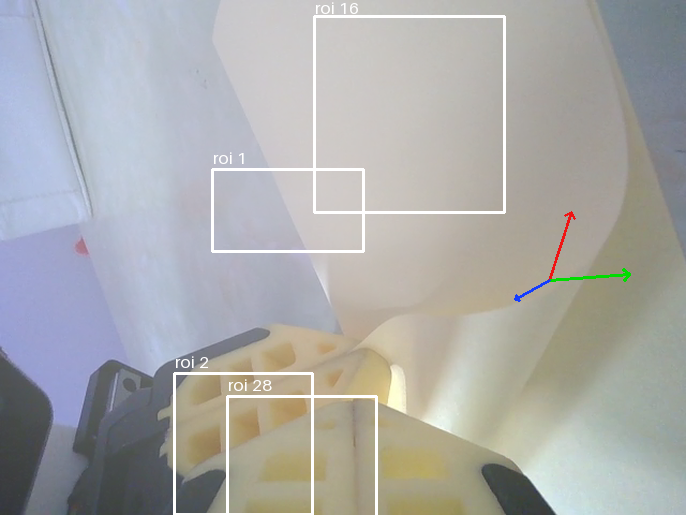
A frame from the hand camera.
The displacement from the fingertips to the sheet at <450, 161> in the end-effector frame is 0.022 m to the right, 0.053 m up and 0.024 m forward.
